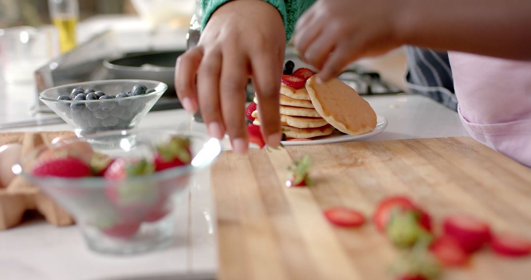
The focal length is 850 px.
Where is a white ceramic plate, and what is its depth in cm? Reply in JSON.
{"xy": [341, 135], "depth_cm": 92.7}
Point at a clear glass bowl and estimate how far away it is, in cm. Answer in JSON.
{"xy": [129, 196], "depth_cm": 66.0}
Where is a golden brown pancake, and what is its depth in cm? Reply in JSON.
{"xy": [304, 131], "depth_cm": 93.0}
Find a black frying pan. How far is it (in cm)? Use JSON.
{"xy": [146, 67], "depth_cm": 120.0}
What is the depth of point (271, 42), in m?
0.79
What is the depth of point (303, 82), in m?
0.94
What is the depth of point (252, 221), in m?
0.72
